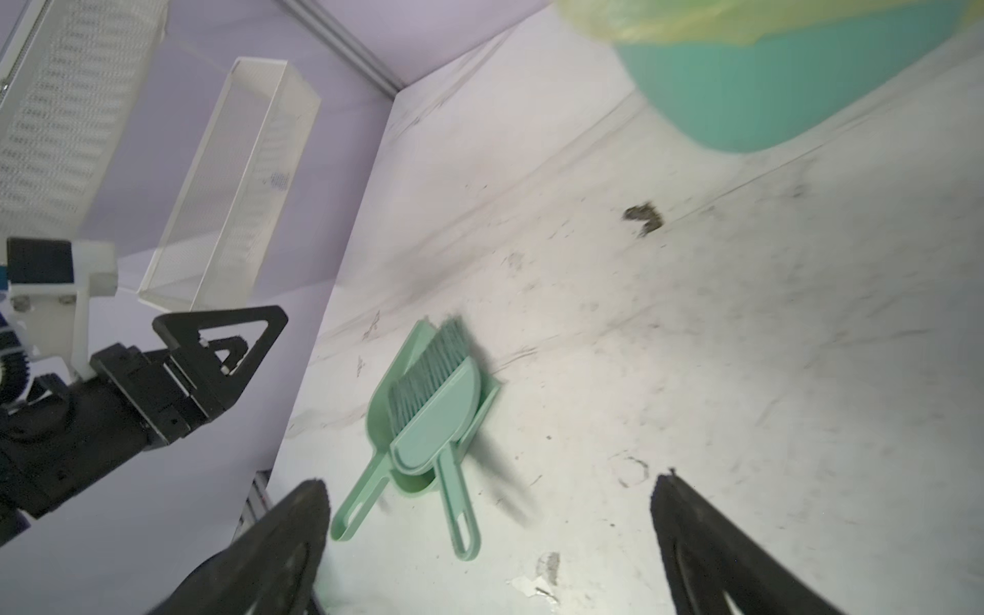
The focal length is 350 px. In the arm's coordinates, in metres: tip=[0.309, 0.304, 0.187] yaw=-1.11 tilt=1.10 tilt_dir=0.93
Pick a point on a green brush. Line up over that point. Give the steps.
Green brush: pixel (435, 393)
Where the gripper would land: (668, 484)
Gap right in the picture ≈ -0.196 m
Gap up in the picture ≈ 0.074 m
Picture right, in the arm's axes = (cos(yaw), sin(yaw)) = (cos(-1.11), sin(-1.11)) = (0.445, -0.896)
Picture up, in the arm's axes = (-sin(yaw), cos(yaw)) = (0.896, 0.445)
Move = gap right × picture right + gap up × picture up = -0.196 × (0.445, -0.896) + 0.074 × (0.896, 0.445) = (-0.021, 0.209) m
New position = tip + move = (0.309, 0.304) + (-0.021, 0.209) = (0.288, 0.513) m
Distance to move = √((-0.021)² + 0.209²) = 0.210 m
Lined up to begin with (within 0.02 m)? 0.210 ≥ 0.02, so no
